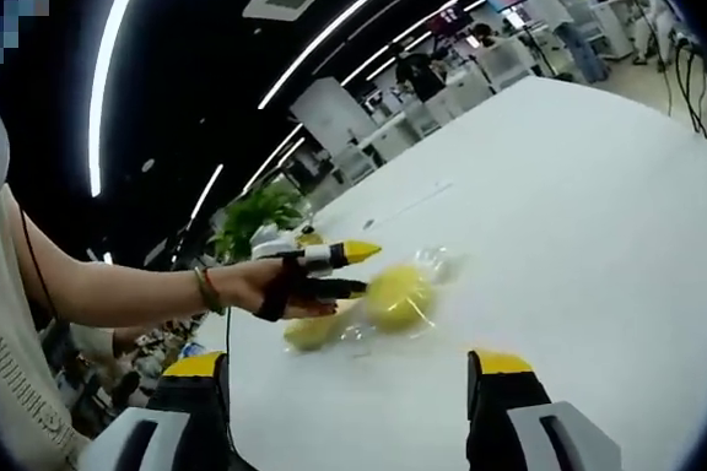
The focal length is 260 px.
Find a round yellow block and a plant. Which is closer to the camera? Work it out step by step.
Round yellow block: at (398, 301), depth ≈ 28.8 cm
Plant: at (269, 204), depth ≈ 92.5 cm
Depths: 28.8 < 92.5
Closer: round yellow block
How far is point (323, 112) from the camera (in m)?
5.297
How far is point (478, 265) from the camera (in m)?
0.282
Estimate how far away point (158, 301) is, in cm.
25.1
